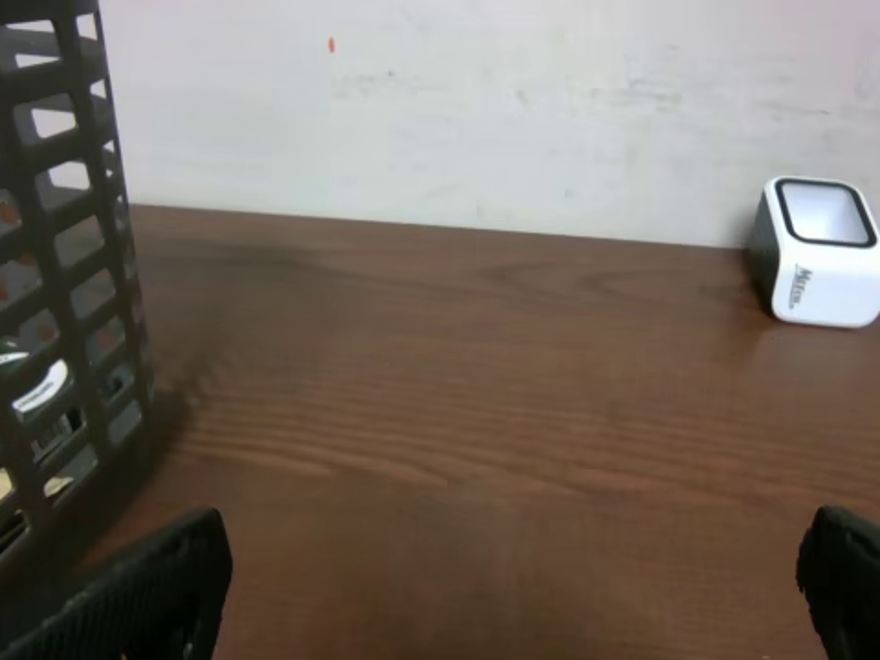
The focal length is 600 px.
(1) Exercise: find the lateral displacement from the fingertips to the grey basket near (26, 253). [cm]
Solution: left 16.6 centimeters
(2) How far ahead of your fingertips is the grey basket near (26, 253), counting only the way the gripper faces, in cm?
Solution: about 12.1 centimeters
